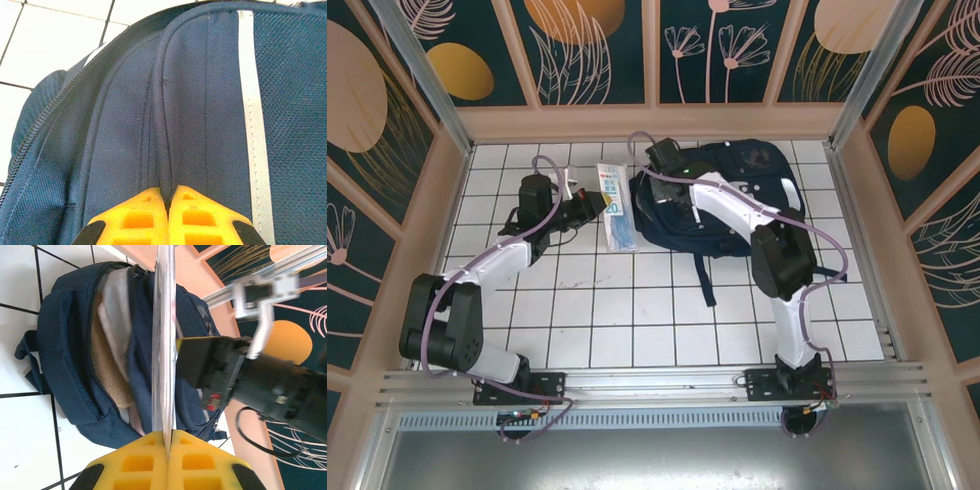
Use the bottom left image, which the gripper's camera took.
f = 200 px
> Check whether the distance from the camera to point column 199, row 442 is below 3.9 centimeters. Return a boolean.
false
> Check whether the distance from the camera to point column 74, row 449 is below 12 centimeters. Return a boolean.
false
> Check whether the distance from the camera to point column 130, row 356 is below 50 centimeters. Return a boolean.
true
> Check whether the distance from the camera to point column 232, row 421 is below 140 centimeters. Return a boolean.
true
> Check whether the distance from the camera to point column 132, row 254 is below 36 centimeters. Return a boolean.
false
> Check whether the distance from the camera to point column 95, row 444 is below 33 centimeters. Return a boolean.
true
